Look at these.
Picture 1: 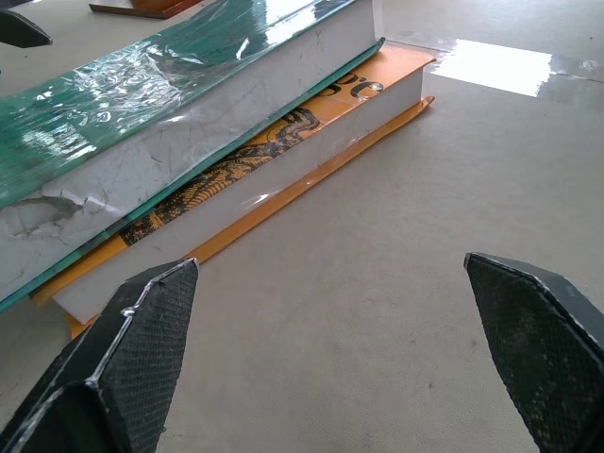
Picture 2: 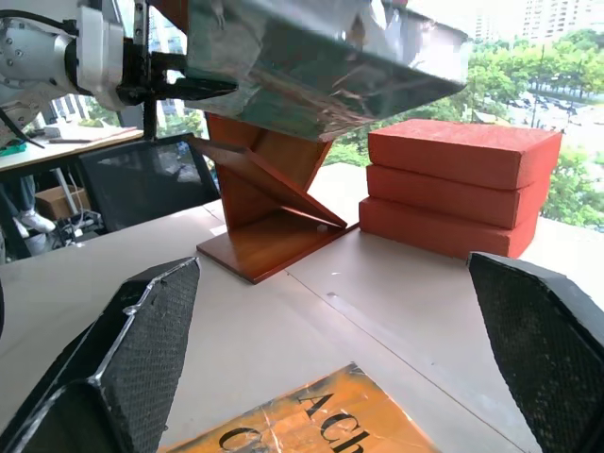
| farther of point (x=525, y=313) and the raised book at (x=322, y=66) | the raised book at (x=322, y=66) |
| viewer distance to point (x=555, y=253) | 469 millimeters |
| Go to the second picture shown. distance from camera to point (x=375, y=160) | 551 millimeters |
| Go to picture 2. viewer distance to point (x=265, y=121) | 438 millimeters |
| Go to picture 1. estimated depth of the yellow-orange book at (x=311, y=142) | 190 millimeters |
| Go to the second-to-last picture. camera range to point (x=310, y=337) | 143 millimeters |
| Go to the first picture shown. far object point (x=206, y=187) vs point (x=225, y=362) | point (x=206, y=187) |
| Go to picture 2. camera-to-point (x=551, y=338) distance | 68 millimeters |
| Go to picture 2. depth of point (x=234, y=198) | 630 millimeters |
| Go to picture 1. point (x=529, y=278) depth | 74 millimeters |
